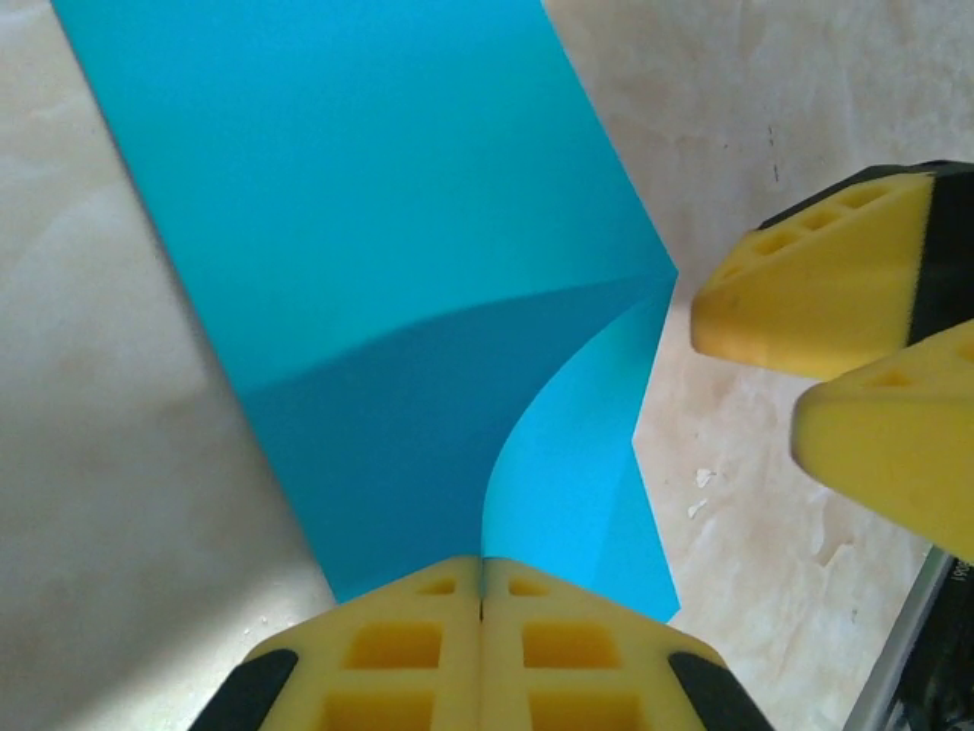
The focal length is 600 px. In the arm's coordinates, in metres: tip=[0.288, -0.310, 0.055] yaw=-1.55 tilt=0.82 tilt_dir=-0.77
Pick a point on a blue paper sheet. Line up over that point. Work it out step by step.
Blue paper sheet: pixel (420, 259)
Going straight down, the gripper lands at: (375, 549)
Gap right in the image ≈ 0.008 m
Gap up in the image ≈ 0.061 m
Image right, in the arm's axes = (cos(yaw), sin(yaw)) = (cos(-1.55), sin(-1.55)) = (0.021, -1.000)
Image up, in the arm's axes = (-sin(yaw), cos(yaw)) = (1.000, 0.021)
Move = gap right * image right + gap up * image up = 0.008 * (0.021, -1.000) + 0.061 * (1.000, 0.021) = (0.061, -0.007) m
New position = tip + move = (0.288, -0.310) + (0.061, -0.007) = (0.349, -0.317) m
Distance to move = sqrt(0.061^2 + (-0.007)^2) = 0.061 m
Lined up before moving (within 0.02 m)? 0.061 >= 0.02, so no
